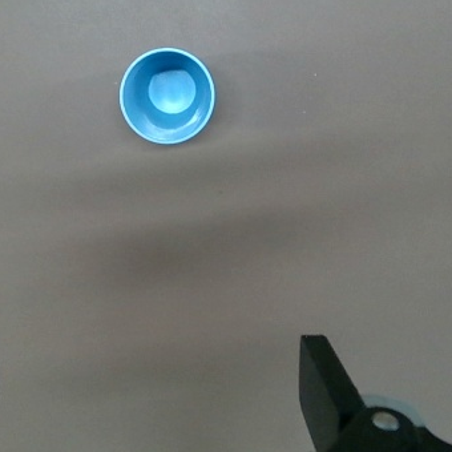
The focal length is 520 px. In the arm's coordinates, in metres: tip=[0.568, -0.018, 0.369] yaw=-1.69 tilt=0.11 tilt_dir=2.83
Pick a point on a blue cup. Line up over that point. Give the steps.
Blue cup: at (168, 96)
Going straight down, the gripper lands at: (180, 140)
Gap right in the image ≈ -0.012 m
Gap up in the image ≈ 0.047 m
Image right, in the arm's axes = (cos(yaw), sin(yaw)) = (cos(-1.69), sin(-1.69)) = (-0.119, -0.993)
Image up, in the arm's axes = (-sin(yaw), cos(yaw)) = (0.993, -0.119)
Move = gap right × image right + gap up × image up = -0.012 × (-0.119, -0.993) + 0.047 × (0.993, -0.119) = (0.048, 0.006) m
Target = tip + move = (0.568, -0.018) + (0.048, 0.006) = (0.616, -0.012) m
Distance to move = √(0.048² + 0.006²) = 0.048 m
Lined up before moving (within 0.02 m)? 0.048 ≥ 0.02, so no
